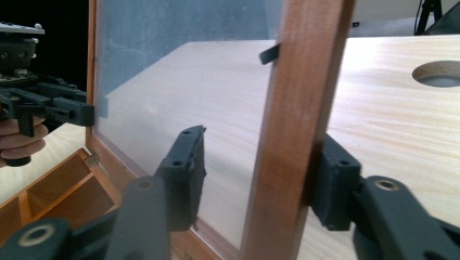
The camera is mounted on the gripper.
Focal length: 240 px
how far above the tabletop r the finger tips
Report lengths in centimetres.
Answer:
9.4 centimetres
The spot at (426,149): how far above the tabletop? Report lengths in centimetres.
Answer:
0.0 centimetres
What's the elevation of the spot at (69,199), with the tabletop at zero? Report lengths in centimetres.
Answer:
4.7 centimetres
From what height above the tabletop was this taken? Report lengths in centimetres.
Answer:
16.8 centimetres
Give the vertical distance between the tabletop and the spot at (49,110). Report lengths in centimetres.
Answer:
10.5 centimetres
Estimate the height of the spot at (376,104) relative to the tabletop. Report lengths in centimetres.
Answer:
0.0 centimetres
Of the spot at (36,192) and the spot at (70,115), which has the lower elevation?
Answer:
The spot at (36,192)
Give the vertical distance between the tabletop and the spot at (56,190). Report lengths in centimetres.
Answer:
3.6 centimetres
